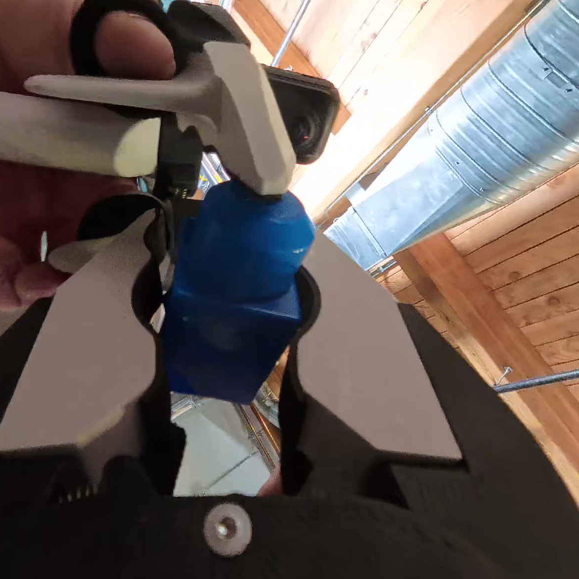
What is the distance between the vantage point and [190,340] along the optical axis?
103 mm

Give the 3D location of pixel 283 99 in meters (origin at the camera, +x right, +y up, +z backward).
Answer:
(-0.005, 0.098, -0.200)

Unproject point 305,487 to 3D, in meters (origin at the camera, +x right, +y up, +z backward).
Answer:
(0.001, -0.029, -0.062)

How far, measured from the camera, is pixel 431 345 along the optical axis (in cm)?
8.9

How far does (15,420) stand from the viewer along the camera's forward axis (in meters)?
0.061

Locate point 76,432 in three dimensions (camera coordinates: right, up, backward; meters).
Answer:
(-0.035, -0.023, -0.062)

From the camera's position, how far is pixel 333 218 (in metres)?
3.023

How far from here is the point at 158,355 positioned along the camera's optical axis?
7.6 centimetres

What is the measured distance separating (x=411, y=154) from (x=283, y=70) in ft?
5.648

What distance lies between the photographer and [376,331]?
0.090 meters

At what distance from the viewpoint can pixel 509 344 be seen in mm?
2610

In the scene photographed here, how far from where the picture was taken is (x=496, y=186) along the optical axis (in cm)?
161.7

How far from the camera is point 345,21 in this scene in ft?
8.520

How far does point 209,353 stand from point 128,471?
0.161 feet
